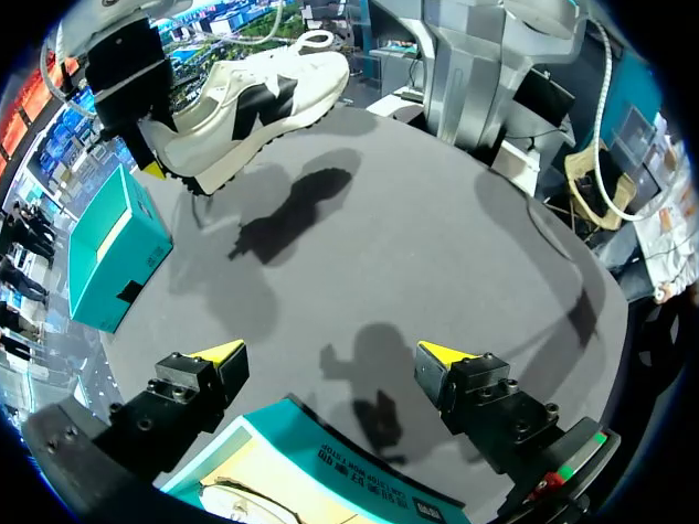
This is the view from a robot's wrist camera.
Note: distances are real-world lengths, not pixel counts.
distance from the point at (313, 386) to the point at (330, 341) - 7 centimeters
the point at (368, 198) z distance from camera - 43 centimeters
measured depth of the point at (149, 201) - 47 centimeters
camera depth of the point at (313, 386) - 30 centimeters
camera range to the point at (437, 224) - 39 centimeters
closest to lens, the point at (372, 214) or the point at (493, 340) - The point at (493, 340)
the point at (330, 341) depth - 33 centimeters
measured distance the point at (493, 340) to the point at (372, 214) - 30 centimeters
